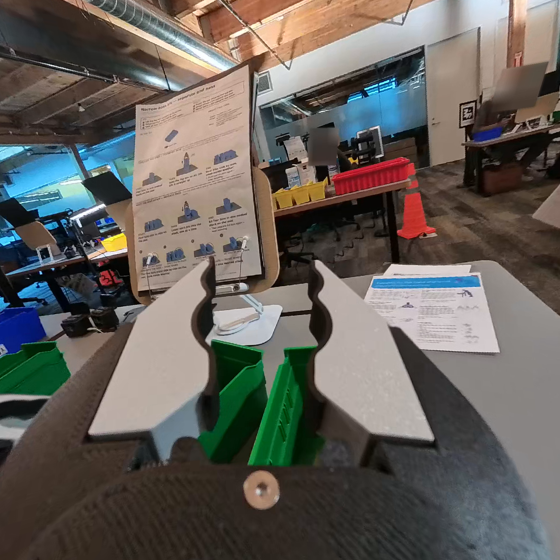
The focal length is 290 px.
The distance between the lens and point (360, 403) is 6.9 cm.
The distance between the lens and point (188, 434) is 6.8 cm.
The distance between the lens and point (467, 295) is 58.9 cm.
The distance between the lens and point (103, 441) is 5.8 cm.
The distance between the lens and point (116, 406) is 6.5 cm.
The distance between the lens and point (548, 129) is 324.4 cm.
